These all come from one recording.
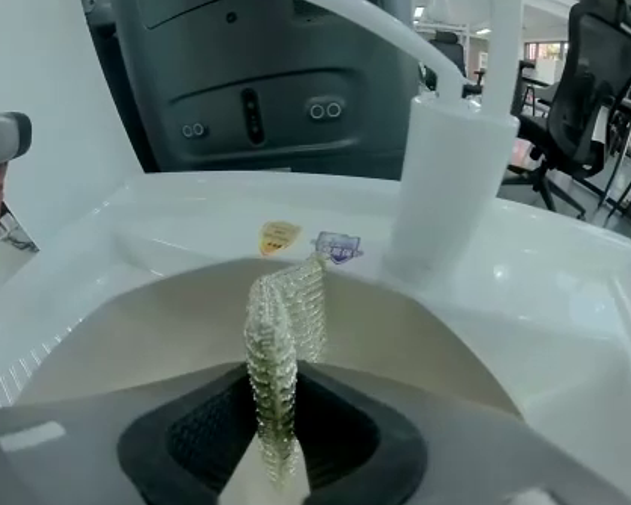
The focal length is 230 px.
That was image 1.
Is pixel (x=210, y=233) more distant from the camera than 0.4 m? nope
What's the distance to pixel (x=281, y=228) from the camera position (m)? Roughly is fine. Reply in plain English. The scene depth at pixel (x=281, y=228) is 0.20 m.
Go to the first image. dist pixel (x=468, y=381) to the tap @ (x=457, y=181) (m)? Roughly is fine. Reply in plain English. The estimated distance from the tap @ (x=457, y=181) to pixel (x=468, y=381) is 0.10 m.
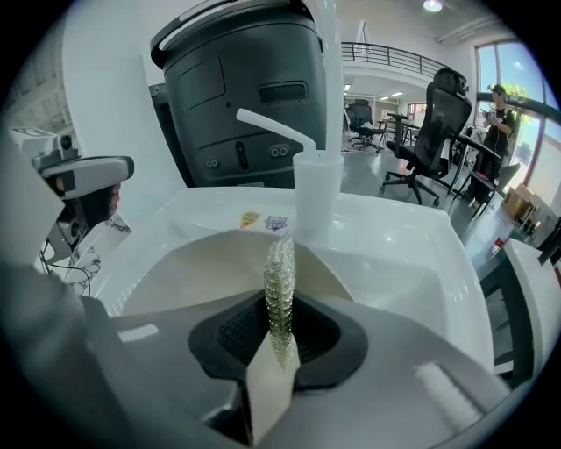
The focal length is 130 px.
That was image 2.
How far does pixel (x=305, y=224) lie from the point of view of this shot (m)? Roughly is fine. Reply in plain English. In camera coordinates, pixel (x=305, y=224) has a depth of 0.17 m.
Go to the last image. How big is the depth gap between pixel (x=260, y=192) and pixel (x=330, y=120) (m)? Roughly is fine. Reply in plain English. Pixel (x=260, y=192) is more remote from the camera than pixel (x=330, y=120) by 0.17 m.
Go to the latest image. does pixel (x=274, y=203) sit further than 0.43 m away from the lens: nope
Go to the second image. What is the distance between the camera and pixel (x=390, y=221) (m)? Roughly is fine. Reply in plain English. The depth of pixel (x=390, y=221) is 0.18 m.
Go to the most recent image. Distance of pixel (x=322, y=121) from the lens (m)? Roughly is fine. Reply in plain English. From the look of it, pixel (x=322, y=121) is 0.30 m from the camera.
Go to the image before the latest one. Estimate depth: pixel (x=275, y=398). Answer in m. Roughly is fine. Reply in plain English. The scene depth at pixel (x=275, y=398) is 0.09 m.
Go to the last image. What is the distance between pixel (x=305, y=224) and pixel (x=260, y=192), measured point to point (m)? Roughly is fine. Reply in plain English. The actual distance between pixel (x=305, y=224) and pixel (x=260, y=192) is close to 0.14 m.
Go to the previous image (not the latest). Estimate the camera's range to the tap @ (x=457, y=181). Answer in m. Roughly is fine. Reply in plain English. Looking through the camera, the tap @ (x=457, y=181) is about 0.10 m away.
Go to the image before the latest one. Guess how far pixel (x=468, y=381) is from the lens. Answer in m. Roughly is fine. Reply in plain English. Measured from the camera, pixel (x=468, y=381) is 0.11 m away.
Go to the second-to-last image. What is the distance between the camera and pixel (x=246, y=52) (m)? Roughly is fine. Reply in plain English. Pixel (x=246, y=52) lies at roughly 0.25 m from the camera.
